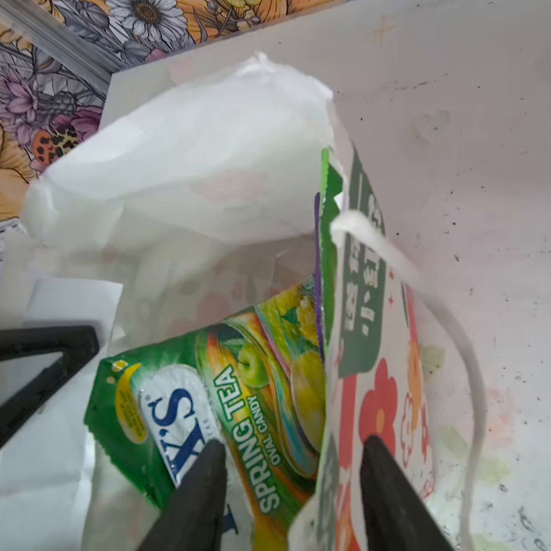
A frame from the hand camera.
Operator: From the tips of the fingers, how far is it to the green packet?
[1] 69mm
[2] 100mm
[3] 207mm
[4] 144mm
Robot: [2] 100mm
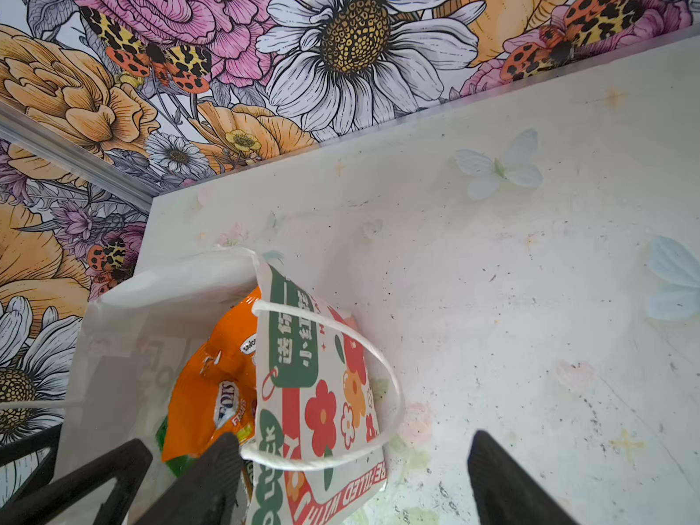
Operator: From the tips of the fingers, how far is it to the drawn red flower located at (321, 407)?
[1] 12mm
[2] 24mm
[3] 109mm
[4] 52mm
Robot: [3] 109mm
